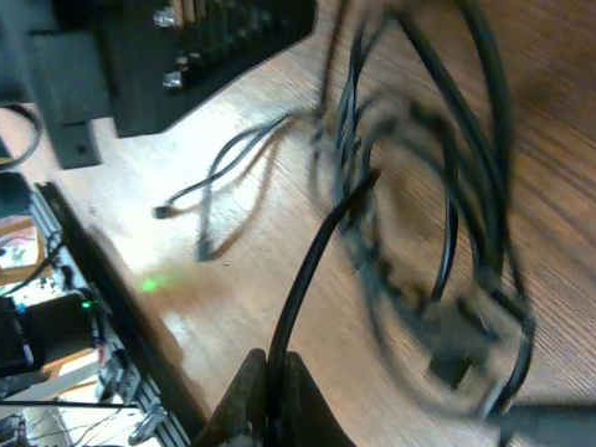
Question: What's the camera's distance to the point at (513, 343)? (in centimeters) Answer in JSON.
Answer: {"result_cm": 18.8}

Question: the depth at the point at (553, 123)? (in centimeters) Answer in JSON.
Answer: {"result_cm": 16.4}

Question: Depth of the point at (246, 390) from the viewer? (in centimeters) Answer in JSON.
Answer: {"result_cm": 7.1}

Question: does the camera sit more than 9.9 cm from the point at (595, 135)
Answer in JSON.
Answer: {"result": true}

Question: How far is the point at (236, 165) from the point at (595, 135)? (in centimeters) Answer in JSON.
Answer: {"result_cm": 20.1}

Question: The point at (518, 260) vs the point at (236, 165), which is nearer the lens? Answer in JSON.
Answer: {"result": "point at (518, 260)"}

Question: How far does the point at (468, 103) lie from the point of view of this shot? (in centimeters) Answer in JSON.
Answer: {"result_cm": 18.2}

